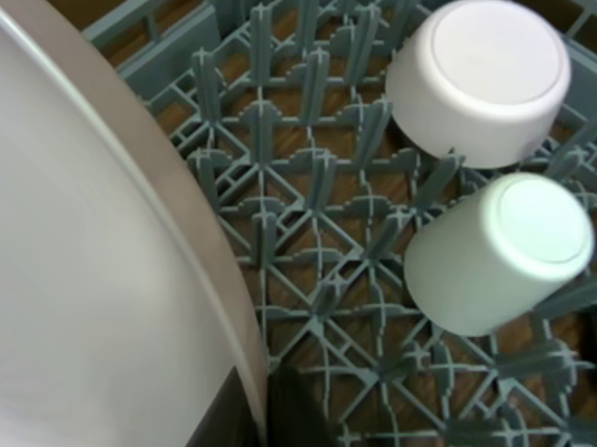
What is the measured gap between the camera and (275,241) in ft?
1.154

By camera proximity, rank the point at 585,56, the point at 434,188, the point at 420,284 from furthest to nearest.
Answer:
the point at 585,56
the point at 434,188
the point at 420,284

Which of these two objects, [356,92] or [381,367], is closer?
[381,367]

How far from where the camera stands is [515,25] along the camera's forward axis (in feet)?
1.108

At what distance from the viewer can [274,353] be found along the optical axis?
0.327 meters

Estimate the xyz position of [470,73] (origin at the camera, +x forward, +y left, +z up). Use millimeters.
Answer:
(321, -107, 94)

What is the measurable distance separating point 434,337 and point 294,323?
0.295ft

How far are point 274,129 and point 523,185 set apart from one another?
194 millimetres

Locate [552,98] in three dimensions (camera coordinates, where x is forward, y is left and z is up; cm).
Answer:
(32.4, -15.9, 7.9)

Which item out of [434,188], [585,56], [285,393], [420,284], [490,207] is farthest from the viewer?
[585,56]

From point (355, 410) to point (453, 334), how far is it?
8.1 centimetres

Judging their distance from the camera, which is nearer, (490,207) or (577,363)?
(490,207)

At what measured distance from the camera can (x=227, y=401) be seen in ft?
0.252

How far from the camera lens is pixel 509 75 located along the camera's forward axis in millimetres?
323

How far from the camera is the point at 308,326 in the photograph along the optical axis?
332 mm

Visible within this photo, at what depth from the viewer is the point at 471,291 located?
27.2 centimetres

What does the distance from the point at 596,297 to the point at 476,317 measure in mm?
74

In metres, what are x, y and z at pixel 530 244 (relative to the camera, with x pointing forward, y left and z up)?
(0.247, -0.110, -0.010)

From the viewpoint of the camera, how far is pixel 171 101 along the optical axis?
1.283ft

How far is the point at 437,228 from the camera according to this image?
29.0 cm

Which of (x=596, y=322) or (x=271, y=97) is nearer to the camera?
(x=596, y=322)

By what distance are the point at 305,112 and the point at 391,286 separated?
0.143 m

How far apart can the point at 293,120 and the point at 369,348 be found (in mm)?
178
